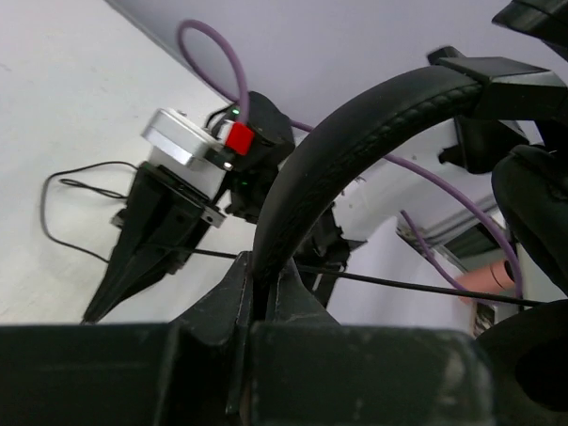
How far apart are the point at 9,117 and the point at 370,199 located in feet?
1.68

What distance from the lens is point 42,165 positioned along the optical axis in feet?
1.65

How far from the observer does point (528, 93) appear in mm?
91

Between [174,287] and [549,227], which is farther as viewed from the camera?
[174,287]

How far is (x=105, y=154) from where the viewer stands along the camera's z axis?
566 mm

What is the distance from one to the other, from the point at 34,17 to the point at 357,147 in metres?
0.75

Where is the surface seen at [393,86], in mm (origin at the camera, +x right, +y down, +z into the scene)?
(29, -34, 98)

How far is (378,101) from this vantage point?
9.7 cm

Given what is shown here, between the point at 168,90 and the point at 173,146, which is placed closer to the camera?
the point at 173,146

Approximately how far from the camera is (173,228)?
0.29m

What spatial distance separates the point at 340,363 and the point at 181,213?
0.26m

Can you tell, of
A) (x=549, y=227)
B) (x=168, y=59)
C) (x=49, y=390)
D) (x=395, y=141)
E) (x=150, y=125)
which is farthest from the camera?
(x=168, y=59)

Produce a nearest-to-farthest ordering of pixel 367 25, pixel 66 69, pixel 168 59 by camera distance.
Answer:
pixel 66 69 < pixel 367 25 < pixel 168 59

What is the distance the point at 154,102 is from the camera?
0.68m

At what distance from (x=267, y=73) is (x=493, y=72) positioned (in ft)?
2.44

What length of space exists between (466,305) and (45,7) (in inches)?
42.84

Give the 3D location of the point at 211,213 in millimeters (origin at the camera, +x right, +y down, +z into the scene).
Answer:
(-59, 0, 298)

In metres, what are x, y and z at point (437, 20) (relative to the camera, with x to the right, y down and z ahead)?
(0.260, -0.326, 0.625)

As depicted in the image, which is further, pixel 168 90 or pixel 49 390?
pixel 168 90

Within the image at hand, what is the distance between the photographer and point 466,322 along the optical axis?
0.88 meters

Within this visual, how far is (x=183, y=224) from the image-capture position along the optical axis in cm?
28.6

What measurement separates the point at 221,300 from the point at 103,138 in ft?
1.88

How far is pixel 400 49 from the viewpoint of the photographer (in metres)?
0.67
